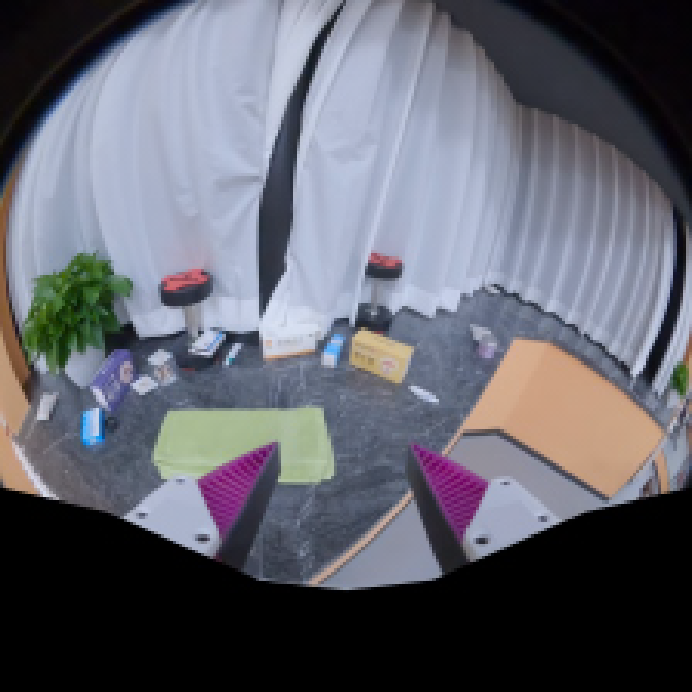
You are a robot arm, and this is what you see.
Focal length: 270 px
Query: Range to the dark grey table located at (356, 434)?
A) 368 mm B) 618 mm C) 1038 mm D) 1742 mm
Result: B)
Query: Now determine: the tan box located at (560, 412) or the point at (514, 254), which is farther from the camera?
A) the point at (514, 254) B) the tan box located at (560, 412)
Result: A)
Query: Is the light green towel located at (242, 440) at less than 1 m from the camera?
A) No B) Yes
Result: B)
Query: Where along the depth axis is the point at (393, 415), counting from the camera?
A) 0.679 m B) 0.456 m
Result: A)
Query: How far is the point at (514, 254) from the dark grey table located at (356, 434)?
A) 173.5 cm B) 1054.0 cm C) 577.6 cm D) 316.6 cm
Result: A)
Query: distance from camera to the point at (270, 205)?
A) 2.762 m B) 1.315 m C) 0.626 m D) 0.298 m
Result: C)
